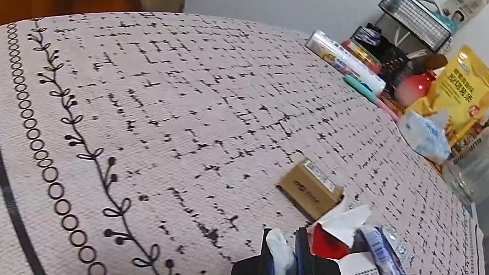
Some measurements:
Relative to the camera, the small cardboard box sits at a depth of nine inches.
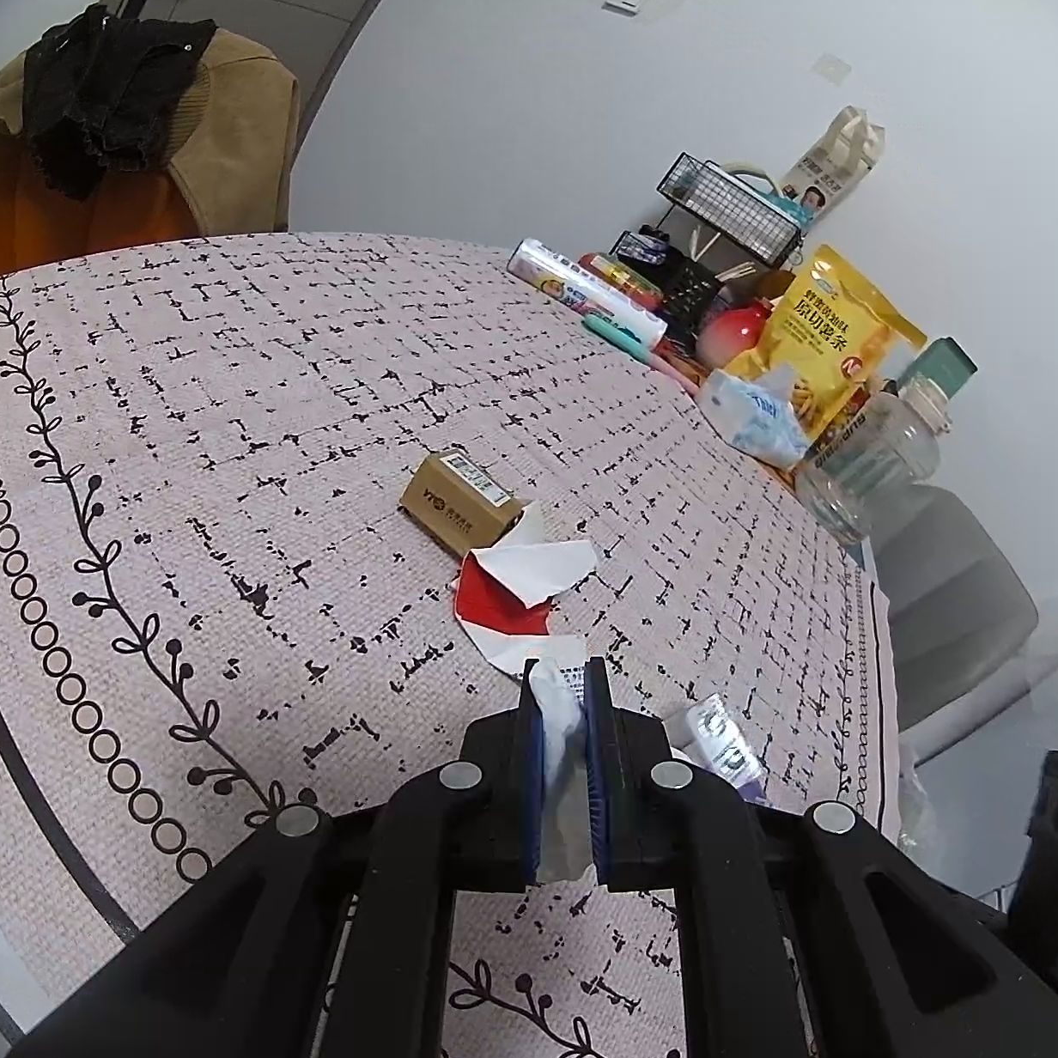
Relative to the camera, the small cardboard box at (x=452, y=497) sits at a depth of nine inches.
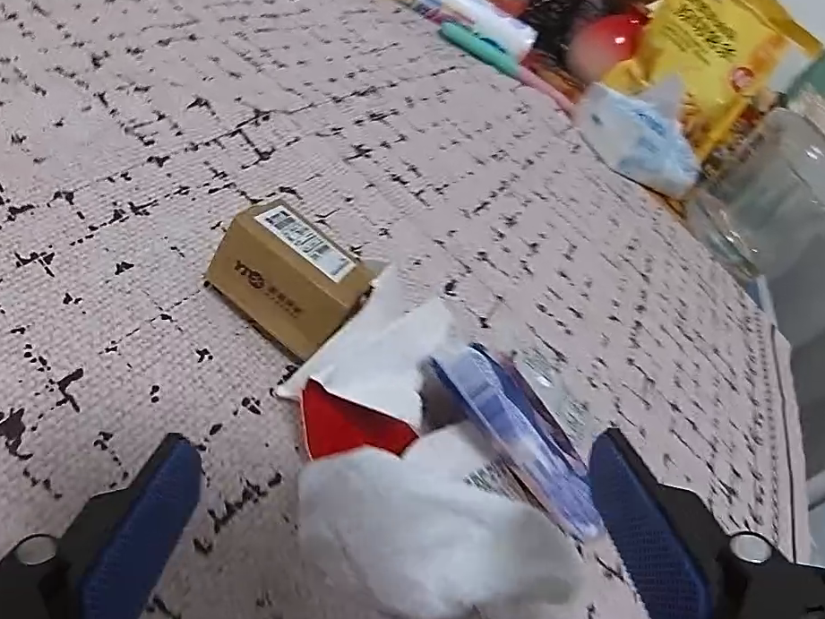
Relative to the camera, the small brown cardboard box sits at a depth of six inches.
